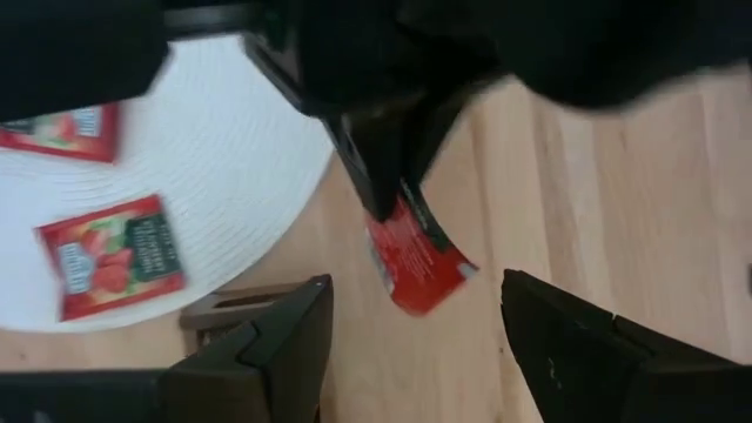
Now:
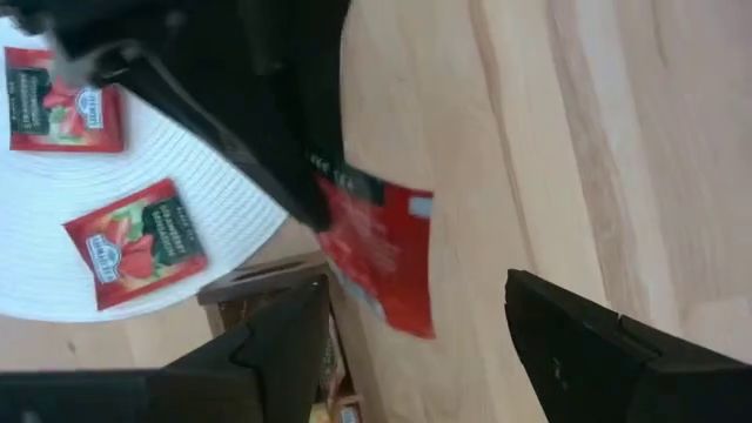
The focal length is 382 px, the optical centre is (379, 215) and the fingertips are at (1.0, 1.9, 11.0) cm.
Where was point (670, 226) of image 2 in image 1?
[618, 288]
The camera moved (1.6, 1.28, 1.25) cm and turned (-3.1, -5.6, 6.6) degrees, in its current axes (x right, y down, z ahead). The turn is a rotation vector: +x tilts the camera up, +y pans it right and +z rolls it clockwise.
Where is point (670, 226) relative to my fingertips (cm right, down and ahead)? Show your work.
Same point in image 1: (618, 288)
Lens distortion: small, but the shift is too small to rely on once the turn is undone
Depth ≈ 26.0 cm
Right of the camera ≈ 20.1 cm
Down from the camera ≈ 0.7 cm
From the fingertips = (right, down, depth) - fingertips = (20.1, 0.7, 26.0) - (1.0, 1.9, 11.0) = (19.1, -1.2, 15.0) cm
Would closing now pinch that exact spot? no
